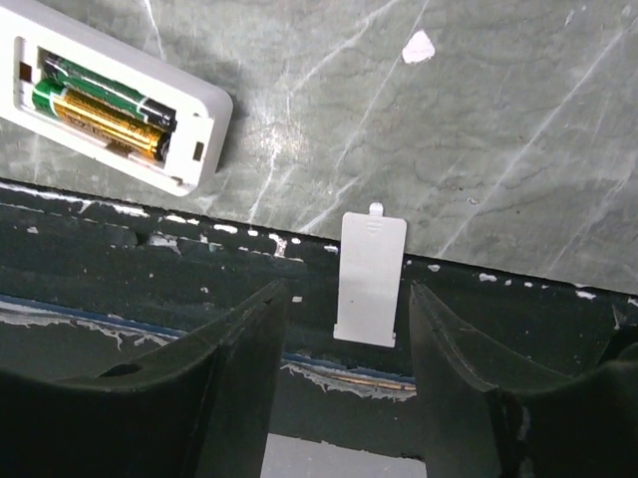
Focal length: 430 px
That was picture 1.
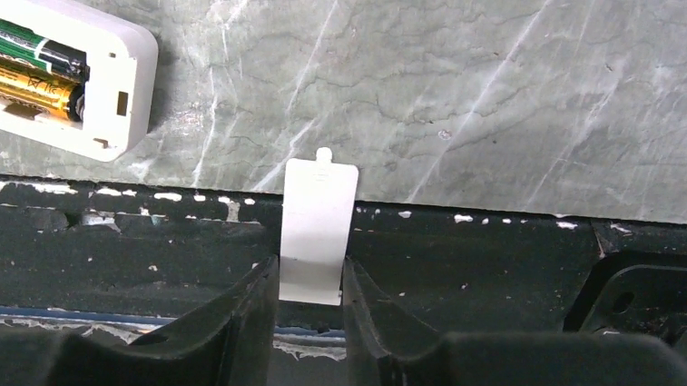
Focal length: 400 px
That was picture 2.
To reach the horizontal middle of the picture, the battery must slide right.
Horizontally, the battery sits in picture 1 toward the left.
